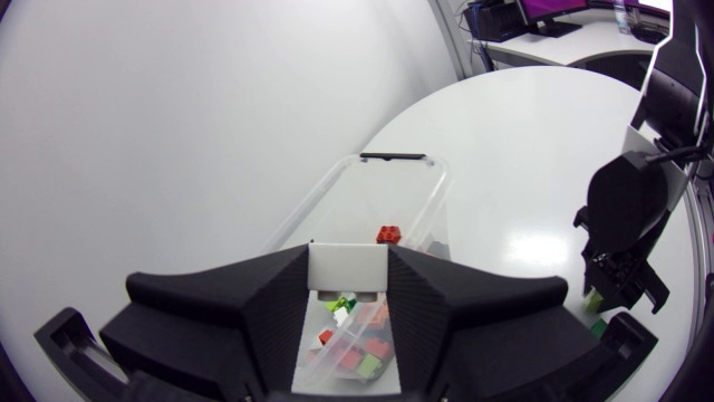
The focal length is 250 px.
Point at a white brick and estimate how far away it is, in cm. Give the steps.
Location: (348, 269)
Endpoints: (348, 243), (348, 292)
Size in the image = 292 - 243 = 49 px
Physical size ≈ 1.9 cm
Distance from the camera = focal length · physical size / size in the image = 250 · 1.9 / 49 = 9.7 cm
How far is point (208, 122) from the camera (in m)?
0.469
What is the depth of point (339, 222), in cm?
38.8
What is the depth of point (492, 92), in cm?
67.1
